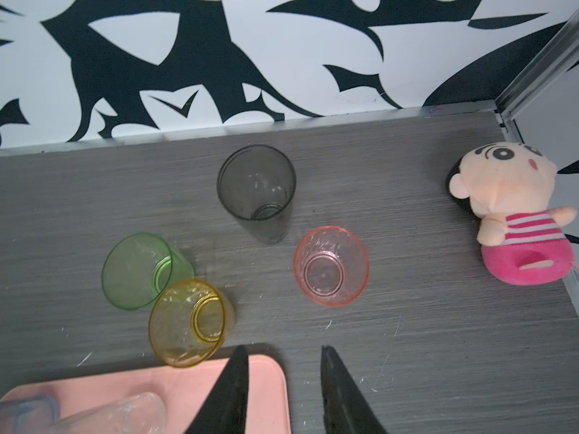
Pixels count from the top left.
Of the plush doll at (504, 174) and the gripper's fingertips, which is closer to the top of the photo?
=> the plush doll at (504, 174)
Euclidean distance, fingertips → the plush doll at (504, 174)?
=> 35.4 cm
